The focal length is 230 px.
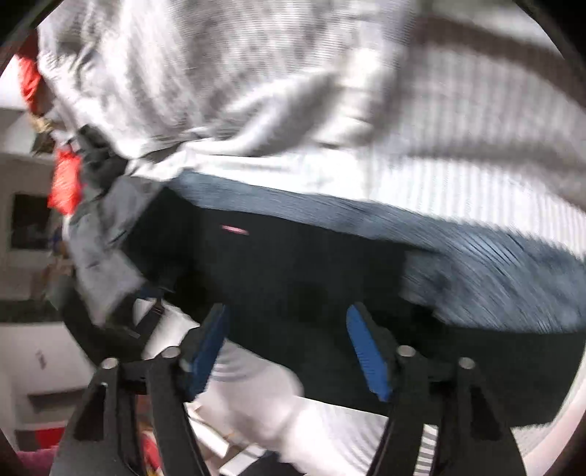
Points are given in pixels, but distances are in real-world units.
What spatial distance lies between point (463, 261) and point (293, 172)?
198mm

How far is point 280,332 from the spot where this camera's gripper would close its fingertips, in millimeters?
109

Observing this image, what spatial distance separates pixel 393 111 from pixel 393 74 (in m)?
0.050

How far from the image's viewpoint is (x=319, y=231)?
21.9 centimetres

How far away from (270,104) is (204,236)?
189 mm

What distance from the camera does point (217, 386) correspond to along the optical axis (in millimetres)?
271

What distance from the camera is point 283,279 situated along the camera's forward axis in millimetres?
230

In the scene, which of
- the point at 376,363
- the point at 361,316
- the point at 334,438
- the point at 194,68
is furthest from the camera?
the point at 334,438

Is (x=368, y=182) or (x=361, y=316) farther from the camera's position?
(x=368, y=182)

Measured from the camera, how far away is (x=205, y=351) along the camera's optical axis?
78mm

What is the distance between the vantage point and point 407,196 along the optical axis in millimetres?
201

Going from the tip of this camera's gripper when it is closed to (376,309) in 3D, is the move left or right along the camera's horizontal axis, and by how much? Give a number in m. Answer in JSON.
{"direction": "right", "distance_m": 0.073}

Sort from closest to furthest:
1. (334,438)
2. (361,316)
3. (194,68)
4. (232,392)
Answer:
1. (361,316)
2. (194,68)
3. (334,438)
4. (232,392)

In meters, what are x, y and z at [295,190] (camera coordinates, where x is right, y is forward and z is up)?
(0.004, 0.246, 0.067)

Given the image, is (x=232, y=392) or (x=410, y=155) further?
(x=232, y=392)

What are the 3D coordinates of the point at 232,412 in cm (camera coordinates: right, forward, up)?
(-8.6, 25.6, -23.2)

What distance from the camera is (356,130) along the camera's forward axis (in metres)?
0.189

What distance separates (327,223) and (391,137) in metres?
0.114

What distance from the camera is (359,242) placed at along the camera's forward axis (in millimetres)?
200

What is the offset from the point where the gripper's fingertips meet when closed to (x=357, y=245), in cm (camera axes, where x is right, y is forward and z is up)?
(5.9, 7.1, 4.1)

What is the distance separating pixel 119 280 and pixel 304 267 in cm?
46.8

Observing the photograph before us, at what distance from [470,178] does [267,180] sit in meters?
0.227

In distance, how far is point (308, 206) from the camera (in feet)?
0.753

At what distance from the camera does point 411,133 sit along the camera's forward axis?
0.167 m

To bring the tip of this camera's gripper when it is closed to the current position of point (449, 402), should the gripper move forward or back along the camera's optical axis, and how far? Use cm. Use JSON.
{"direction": "back", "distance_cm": 7.6}

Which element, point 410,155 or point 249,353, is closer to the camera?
point 410,155

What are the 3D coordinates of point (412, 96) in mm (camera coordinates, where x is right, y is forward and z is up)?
(100, 134, 128)
